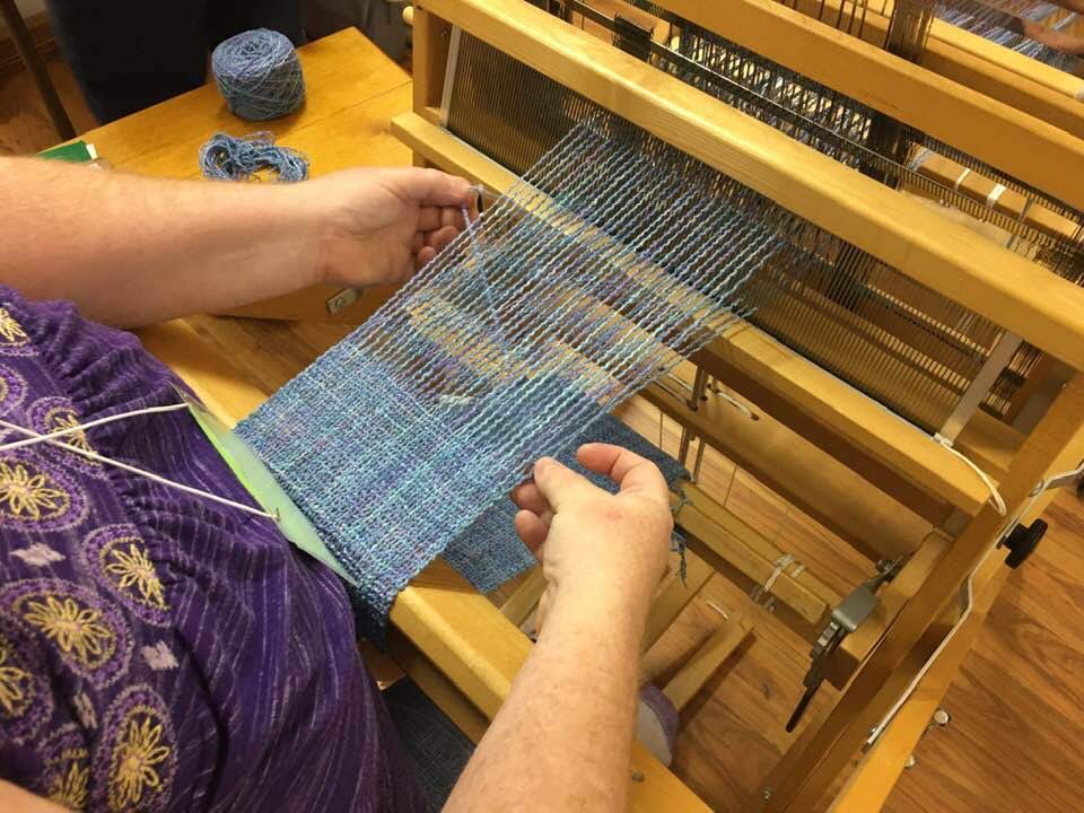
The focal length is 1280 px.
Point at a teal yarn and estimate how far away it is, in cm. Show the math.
Location: (250, 158)
Edges: (200, 154), (307, 163)
Span in pixels = sqrt((307 - 200)**2 + (163 - 154)**2) = 107 px
Physical span ~ 12.6 cm
Depth = focal length * physical span / span in pixels = 1280 * 12.6 / 107 = 150.7 cm
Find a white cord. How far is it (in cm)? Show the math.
Location: (961, 621)
Edges: (871, 743), (1040, 483)
Span in pixels = sqrt((1040 - 871)**2 + (743 - 483)**2) = 310 px
Physical span ~ 23.8 cm
Depth = focal length * physical span / span in pixels = 1280 * 23.8 / 310 = 98.3 cm
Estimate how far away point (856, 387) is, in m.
0.999
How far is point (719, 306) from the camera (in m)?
1.016
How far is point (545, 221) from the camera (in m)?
1.078
